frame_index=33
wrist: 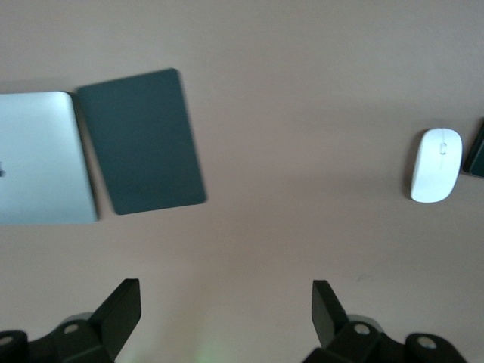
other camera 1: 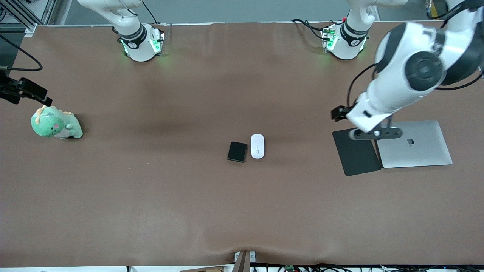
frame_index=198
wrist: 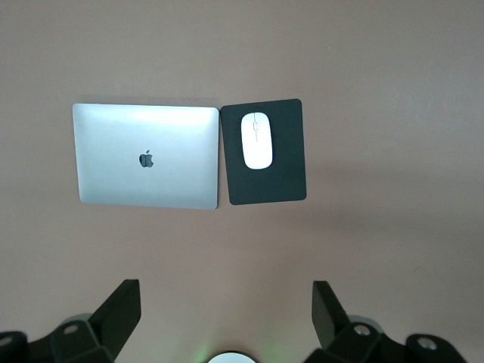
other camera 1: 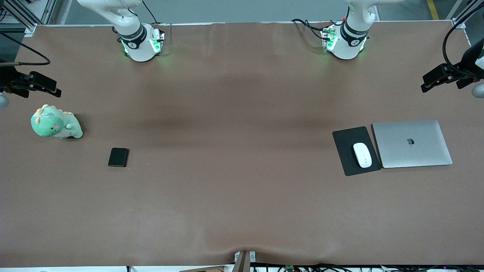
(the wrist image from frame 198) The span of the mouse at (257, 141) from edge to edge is 6.0 centimetres.
